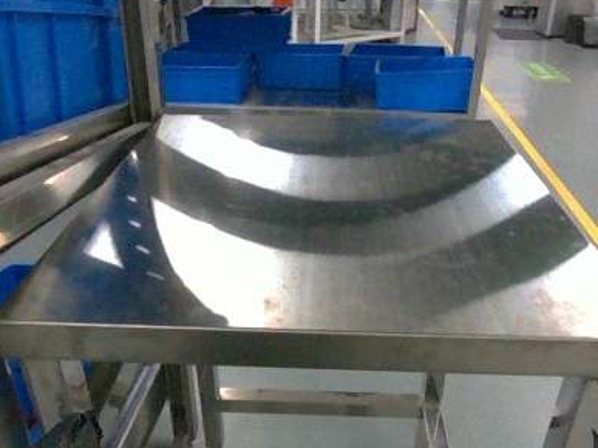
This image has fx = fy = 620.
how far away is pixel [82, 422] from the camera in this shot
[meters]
0.089 meters
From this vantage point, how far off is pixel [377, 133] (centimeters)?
99.0 centimeters
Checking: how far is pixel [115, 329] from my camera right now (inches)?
19.3 inches
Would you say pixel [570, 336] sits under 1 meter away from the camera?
yep
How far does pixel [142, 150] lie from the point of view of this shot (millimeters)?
904 millimeters
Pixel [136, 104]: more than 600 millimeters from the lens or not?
yep
